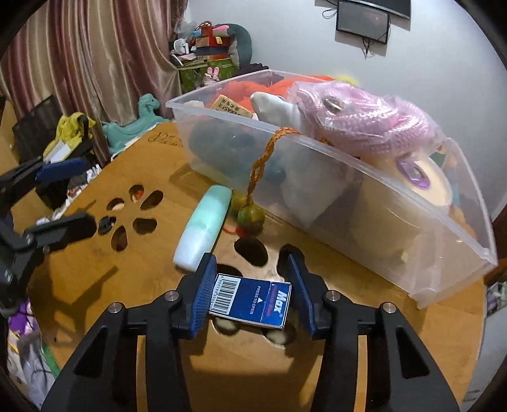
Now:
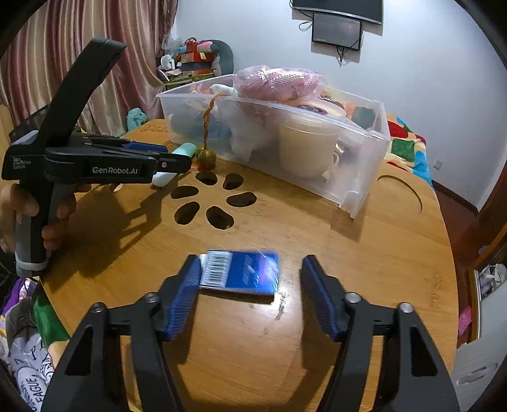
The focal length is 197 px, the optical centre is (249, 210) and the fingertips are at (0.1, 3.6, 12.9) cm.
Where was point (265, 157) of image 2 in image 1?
[331, 222]
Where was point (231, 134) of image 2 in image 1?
[286, 180]
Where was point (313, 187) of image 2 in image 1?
[387, 269]
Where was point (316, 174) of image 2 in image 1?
[393, 254]
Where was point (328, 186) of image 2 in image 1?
[402, 270]
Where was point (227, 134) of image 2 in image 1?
[280, 177]
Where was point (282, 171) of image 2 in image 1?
[352, 245]
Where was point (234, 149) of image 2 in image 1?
[288, 202]
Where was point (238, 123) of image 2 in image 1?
[303, 172]
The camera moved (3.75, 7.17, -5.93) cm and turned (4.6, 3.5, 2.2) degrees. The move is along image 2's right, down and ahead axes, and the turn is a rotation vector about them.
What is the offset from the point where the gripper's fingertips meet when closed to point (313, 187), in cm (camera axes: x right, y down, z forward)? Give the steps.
Same point in image 1: (387, 269)
Lens distortion: too large to triangulate
Depth: about 16.8 cm
Right of the camera: about 5.7 cm
Down from the camera: about -2.1 cm
From the fingertips = (right, down, depth) - fingertips = (5.7, -2.1, 16.8) - (0.1, 3.6, 12.9) = (5.6, -5.7, 3.9) cm
Is that point where the fingertips would close? no
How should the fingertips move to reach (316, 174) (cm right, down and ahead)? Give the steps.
Same point in image 1: (393, 254)
Lens distortion: too large to triangulate
Depth: about 15.7 cm
Right of the camera: about 5.6 cm
Down from the camera: about -3.1 cm
From the fingertips = (right, down, depth) - fingertips = (5.6, -3.1, 15.7) - (0.1, 3.6, 12.9) = (5.5, -6.7, 2.8) cm
Is that point where the fingertips would close? no
